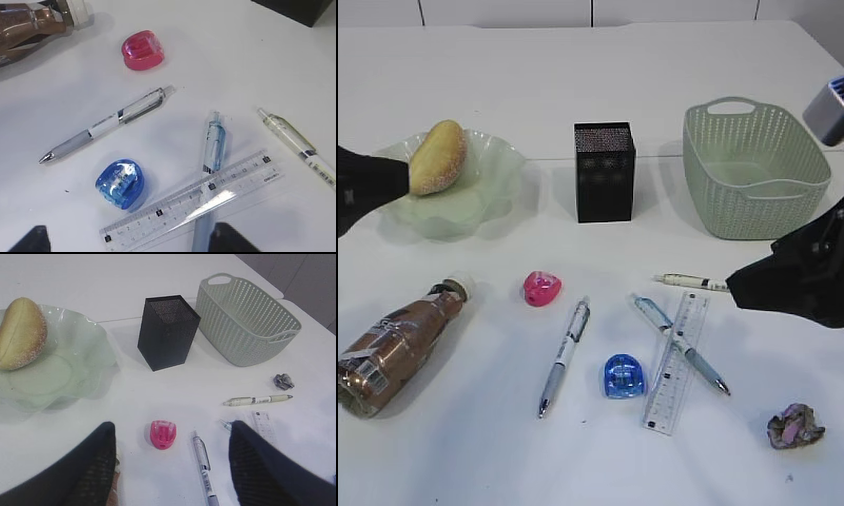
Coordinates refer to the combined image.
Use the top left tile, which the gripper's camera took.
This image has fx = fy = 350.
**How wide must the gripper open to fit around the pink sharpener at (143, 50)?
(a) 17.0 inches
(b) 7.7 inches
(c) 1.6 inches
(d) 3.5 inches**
c

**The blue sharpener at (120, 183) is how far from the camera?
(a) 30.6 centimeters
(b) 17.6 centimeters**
a

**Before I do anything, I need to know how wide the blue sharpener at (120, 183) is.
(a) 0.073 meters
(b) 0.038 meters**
b

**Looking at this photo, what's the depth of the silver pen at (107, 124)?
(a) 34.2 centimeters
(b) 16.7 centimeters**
a

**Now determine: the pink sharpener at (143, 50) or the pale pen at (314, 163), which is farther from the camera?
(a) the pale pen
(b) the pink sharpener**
b

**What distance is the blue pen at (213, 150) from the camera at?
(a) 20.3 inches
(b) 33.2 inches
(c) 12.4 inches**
c

